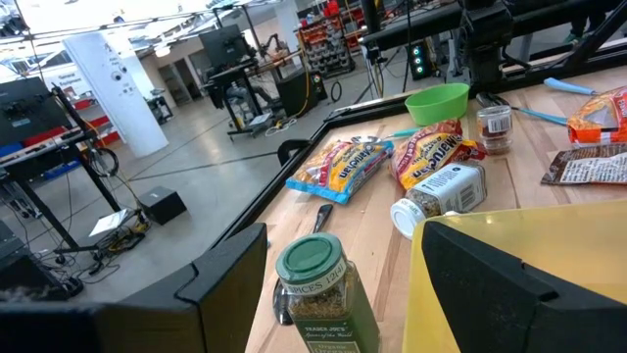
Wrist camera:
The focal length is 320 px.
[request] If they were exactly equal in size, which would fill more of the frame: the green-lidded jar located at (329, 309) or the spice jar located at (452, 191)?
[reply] the green-lidded jar
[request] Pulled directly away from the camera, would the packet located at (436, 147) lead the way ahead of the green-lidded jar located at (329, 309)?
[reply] yes
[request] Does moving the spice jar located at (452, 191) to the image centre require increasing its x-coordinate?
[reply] no
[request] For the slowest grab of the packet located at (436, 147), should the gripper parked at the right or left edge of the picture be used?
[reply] left
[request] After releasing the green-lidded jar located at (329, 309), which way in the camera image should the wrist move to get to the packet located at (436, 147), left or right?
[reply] right
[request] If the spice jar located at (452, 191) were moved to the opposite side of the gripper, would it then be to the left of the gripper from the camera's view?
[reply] yes
